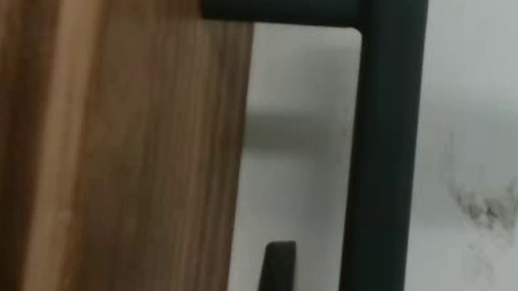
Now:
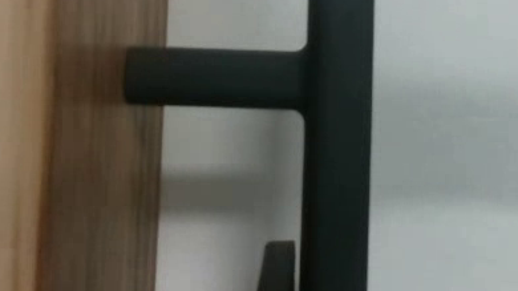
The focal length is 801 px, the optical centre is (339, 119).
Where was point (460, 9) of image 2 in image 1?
out of view
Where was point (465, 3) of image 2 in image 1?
out of view
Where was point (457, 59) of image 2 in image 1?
out of view
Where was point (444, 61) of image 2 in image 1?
out of view
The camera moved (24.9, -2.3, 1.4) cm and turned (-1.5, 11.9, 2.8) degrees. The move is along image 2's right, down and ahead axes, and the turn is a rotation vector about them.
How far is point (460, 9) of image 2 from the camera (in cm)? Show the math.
Match in image 1: out of view, so can't triangulate
Depth ≈ 26.1 cm
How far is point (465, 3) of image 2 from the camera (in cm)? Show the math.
Match in image 1: out of view, so can't triangulate
Depth ≈ 26.2 cm
